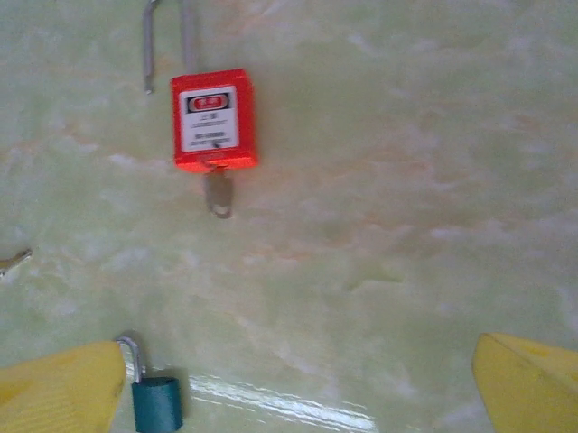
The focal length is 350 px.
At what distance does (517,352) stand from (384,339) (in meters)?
0.104

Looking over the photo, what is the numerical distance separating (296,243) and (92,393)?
11.9 centimetres

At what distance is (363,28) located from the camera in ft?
0.603

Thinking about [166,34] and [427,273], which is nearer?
[427,273]

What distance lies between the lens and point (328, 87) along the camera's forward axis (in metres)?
0.185

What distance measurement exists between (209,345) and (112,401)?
104 mm

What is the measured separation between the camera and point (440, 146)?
17.7cm

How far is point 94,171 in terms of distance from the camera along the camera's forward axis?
0.198 m

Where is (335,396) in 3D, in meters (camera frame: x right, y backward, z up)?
(0.022, -0.178, -0.091)

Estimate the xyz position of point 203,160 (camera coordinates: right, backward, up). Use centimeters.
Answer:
(-4.2, -16.9, 2.7)

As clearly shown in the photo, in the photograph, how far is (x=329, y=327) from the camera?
180 millimetres

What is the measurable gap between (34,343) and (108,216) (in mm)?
84

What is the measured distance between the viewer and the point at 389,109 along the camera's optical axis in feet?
0.593

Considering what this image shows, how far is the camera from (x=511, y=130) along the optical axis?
0.570ft

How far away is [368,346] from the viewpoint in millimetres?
177

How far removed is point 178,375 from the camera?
187mm

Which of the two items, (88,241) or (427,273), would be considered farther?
(88,241)

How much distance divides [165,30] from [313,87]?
0.091 meters

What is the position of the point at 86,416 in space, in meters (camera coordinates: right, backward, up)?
(-0.044, -0.075, -0.043)

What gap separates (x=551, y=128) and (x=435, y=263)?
8.8cm
